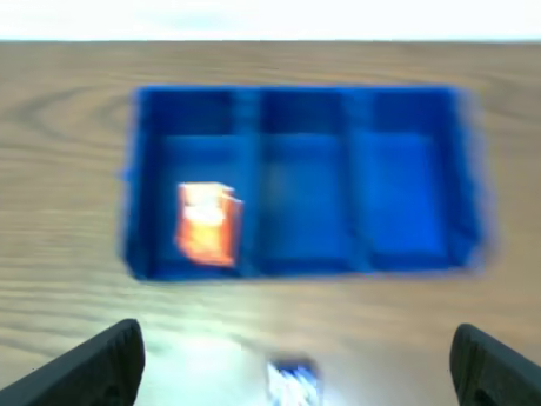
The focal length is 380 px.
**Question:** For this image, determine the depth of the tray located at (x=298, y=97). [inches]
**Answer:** Around 14.2 in.

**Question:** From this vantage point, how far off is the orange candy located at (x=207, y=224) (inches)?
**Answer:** Around 13.6 in.

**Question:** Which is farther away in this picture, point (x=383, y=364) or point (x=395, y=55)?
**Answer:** Point (x=395, y=55).

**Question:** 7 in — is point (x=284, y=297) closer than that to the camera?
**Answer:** No.

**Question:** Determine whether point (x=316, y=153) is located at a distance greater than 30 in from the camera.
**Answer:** No.

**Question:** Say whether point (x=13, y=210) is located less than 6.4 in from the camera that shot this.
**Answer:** No.

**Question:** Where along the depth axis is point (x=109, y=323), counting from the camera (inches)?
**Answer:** Around 14.2 in.

